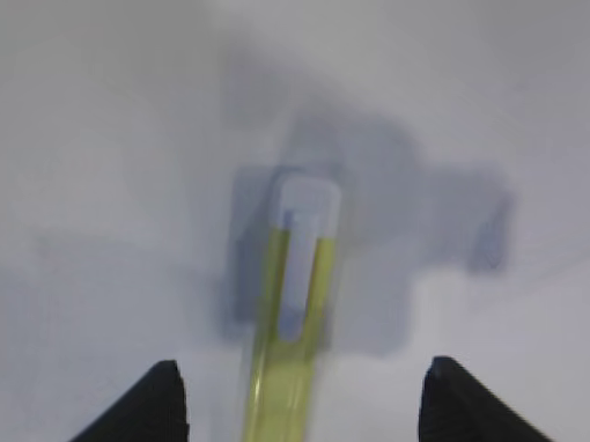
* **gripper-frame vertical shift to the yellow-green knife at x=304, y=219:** up by 3.0 centimeters
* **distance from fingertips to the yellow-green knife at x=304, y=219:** 3.3 centimeters
